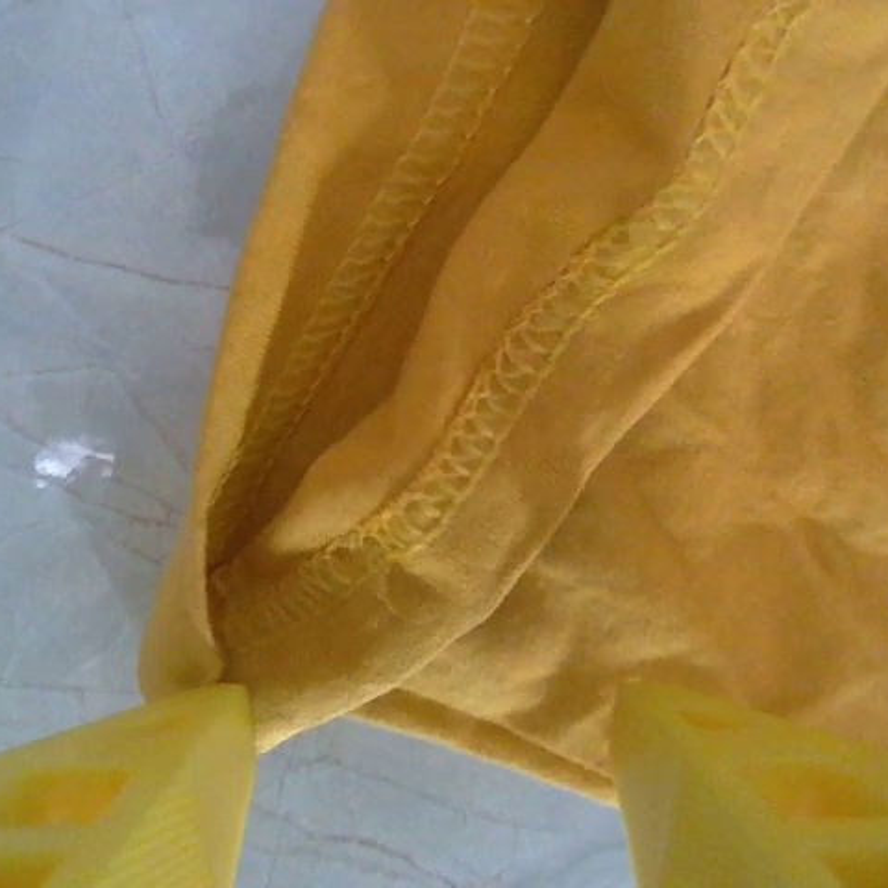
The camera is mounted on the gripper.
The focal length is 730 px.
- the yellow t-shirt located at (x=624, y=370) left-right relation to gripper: right
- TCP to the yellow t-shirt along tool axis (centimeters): 1.1
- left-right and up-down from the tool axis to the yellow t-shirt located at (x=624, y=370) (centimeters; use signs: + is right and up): [2.2, 4.4]
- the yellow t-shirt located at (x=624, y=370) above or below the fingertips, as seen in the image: above
